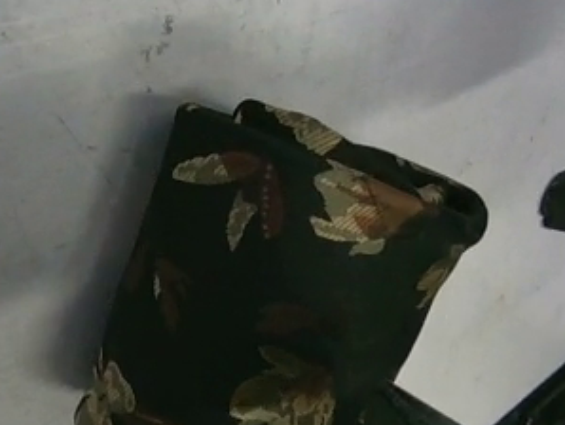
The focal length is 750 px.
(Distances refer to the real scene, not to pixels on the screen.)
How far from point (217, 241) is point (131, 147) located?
38mm

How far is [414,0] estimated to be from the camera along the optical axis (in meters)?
0.231

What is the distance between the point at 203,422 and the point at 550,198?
0.127 metres

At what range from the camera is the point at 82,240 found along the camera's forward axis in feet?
0.542

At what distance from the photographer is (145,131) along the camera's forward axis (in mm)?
169

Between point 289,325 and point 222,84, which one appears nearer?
point 289,325

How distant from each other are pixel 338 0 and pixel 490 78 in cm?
9.9

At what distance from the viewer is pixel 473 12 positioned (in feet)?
0.848

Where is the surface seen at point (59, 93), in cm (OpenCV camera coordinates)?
(-4.5, -2.4, 14.8)

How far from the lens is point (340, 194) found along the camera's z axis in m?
0.144

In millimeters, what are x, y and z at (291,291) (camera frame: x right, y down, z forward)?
(1, 15, 145)

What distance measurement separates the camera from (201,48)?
0.174 m

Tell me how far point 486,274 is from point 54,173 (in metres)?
0.245

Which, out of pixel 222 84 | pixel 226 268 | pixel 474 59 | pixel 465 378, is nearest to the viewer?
pixel 226 268

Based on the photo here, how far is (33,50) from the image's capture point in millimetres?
141

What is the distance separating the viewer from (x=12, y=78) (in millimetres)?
139

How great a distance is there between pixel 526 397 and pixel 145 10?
41.0 centimetres

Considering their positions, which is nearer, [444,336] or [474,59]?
[474,59]

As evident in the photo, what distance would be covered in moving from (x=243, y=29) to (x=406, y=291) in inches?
2.84

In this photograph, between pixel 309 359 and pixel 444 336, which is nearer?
pixel 309 359

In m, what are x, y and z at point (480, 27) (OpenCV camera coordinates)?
(0.064, -0.060, 0.265)

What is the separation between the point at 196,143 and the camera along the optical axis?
5.74 inches

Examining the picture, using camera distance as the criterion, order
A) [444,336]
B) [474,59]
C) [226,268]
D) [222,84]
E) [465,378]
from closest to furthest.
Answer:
[226,268]
[222,84]
[474,59]
[444,336]
[465,378]
